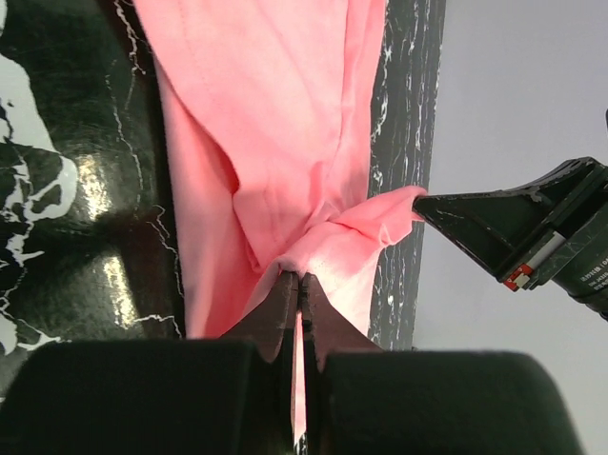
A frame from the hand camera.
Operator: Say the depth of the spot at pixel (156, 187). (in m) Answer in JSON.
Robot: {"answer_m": 0.152}
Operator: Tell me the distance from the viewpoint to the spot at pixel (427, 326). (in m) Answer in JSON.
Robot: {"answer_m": 0.791}
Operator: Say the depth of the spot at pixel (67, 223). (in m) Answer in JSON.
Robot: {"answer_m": 0.123}
